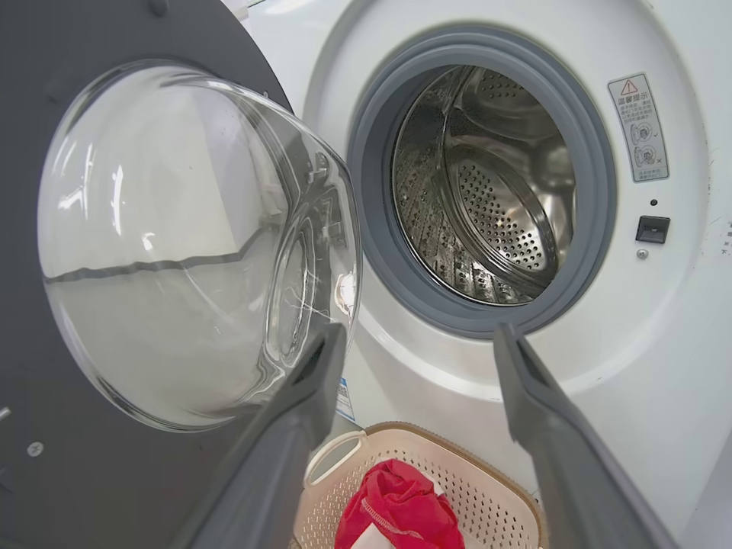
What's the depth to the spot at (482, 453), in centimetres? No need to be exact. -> 49 cm.
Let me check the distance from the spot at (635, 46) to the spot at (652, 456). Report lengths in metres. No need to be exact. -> 0.36 m.
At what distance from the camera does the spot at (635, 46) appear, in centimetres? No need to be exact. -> 24 cm.
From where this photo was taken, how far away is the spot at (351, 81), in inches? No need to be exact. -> 17 in.
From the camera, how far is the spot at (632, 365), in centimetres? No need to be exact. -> 31 cm.
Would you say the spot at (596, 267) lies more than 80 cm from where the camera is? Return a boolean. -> False
